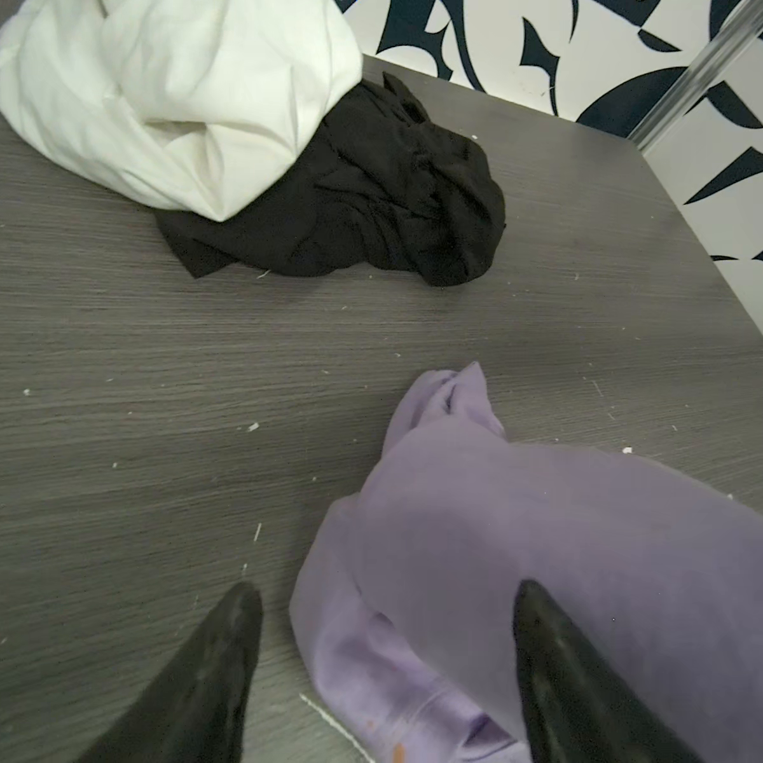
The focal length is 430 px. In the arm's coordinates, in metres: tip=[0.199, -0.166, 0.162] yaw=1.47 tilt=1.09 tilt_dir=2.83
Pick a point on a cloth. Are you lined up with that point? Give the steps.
Cloth: at (177, 99)
Spot straight below the gripper: (260, 643)
Gap right in the image ≈ -0.100 m
Gap up in the image ≈ 0.257 m
Image right, in the arm's axes = (cos(yaw), sin(yaw)) = (cos(1.47), sin(1.47)) = (0.101, 0.995)
Image up, in the arm's axes = (-sin(yaw), cos(yaw)) = (-0.995, 0.101)
Move = gap right * image right + gap up * image up = -0.100 * (0.101, 0.995) + 0.257 * (-0.995, 0.101) = (-0.266, -0.074) m
New position = tip + move = (0.199, -0.166) + (-0.266, -0.074) = (-0.067, -0.240) m
Distance to move = sqrt((-0.266)^2 + (-0.074)^2) = 0.276 m
Lined up (within 0.02 m)? 0.276 >= 0.02, so no
